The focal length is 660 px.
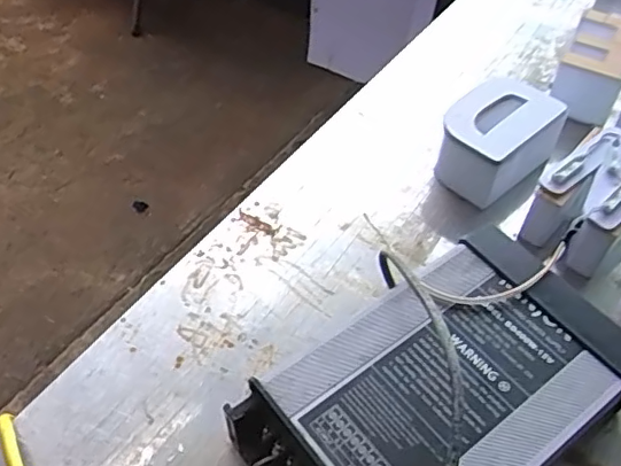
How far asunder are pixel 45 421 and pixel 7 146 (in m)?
1.453

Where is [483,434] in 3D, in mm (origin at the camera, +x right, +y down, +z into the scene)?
(76, 89, 288)

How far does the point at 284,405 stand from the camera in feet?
0.963

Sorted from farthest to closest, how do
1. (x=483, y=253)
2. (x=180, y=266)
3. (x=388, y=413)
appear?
(x=180, y=266) > (x=483, y=253) > (x=388, y=413)

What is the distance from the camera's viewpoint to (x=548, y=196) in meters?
0.393

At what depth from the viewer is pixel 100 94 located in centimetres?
176.1

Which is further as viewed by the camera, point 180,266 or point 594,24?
point 594,24

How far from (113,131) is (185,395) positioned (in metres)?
1.429

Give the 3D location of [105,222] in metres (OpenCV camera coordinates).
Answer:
(-0.456, -0.024, 1.452)

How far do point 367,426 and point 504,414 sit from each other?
62mm

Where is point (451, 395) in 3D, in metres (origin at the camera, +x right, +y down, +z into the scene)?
(0.065, 0.074, 0.300)

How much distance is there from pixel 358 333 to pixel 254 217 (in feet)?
0.455

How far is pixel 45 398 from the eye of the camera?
13.41 inches

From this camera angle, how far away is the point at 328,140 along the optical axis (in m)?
0.486

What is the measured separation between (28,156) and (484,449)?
5.029ft

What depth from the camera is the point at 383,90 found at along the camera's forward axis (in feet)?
1.706

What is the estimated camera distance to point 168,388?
1.143ft

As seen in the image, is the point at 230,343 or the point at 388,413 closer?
the point at 388,413

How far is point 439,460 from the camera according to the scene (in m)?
0.280

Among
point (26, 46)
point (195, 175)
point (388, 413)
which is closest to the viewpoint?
point (388, 413)

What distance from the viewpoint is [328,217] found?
0.430 metres

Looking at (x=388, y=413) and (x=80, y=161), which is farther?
(x=80, y=161)

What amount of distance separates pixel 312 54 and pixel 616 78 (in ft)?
4.793
